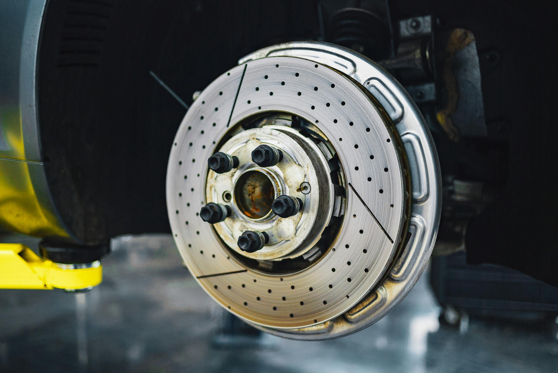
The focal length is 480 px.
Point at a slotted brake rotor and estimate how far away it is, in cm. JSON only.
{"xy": [305, 190], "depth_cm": 61.0}
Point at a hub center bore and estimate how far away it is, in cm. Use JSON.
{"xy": [254, 194], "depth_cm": 65.8}
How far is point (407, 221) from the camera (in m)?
0.602
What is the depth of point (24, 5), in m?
0.685
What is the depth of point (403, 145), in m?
0.603
